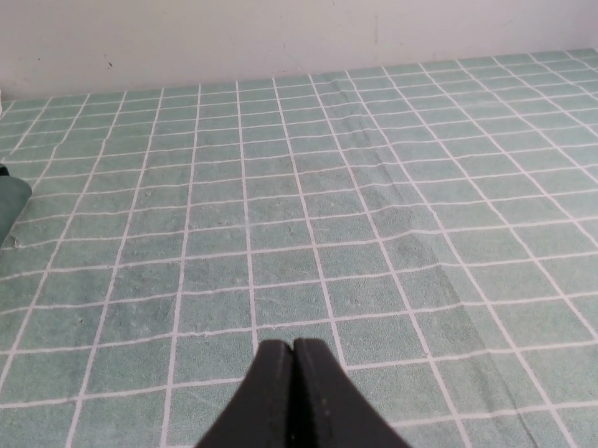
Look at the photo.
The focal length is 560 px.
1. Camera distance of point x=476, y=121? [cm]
61.9 centimetres
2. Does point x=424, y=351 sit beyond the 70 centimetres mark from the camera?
No
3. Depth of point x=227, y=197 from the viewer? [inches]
19.7 inches
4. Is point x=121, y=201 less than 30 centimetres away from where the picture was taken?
No
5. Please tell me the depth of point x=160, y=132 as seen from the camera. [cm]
64.0 centimetres
